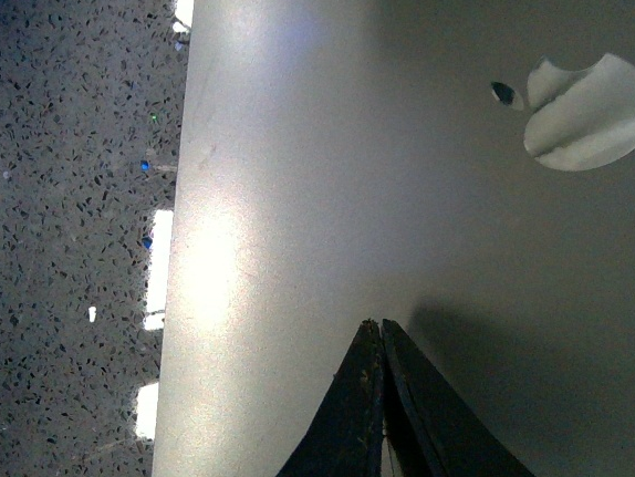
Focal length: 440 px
farther one between the point at (43, 386) and the point at (468, 276)	The point at (43, 386).
farther one between the point at (118, 335) and the logo at (584, 114)	The point at (118, 335).
farther one between the lid at (310, 185) and the point at (25, 240)	The point at (25, 240).
distance camera to the point at (357, 197)	11.2 cm.
the point at (335, 44) distance from viewpoint	11.5 cm.
the logo at (584, 114) / the point at (224, 442) distance	12.8 cm.
